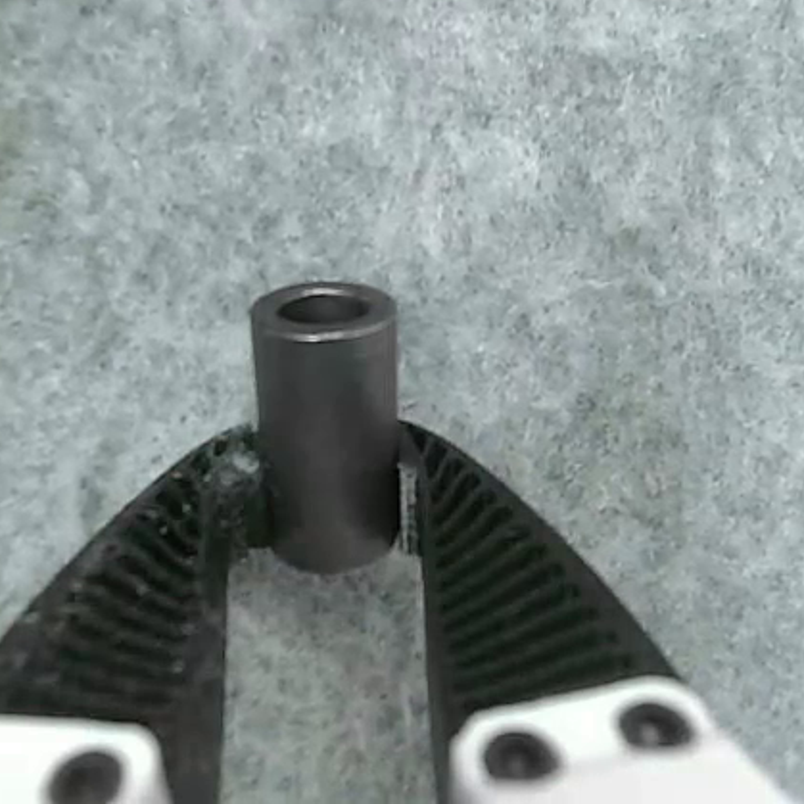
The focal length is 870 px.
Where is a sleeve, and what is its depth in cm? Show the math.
Position in the image: (329, 411)
Edge pixels: (321, 282), (337, 573)
Span in the image = sqrt((337 - 321)^2 + (573 - 282)^2) = 291 px
True span: about 4.0 cm
Distance = focal length * true span / span in the image = 870 * 4.0 / 291 = 12.0 cm
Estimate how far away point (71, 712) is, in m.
0.08
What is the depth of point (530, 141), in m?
0.15
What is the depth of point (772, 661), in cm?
17.1
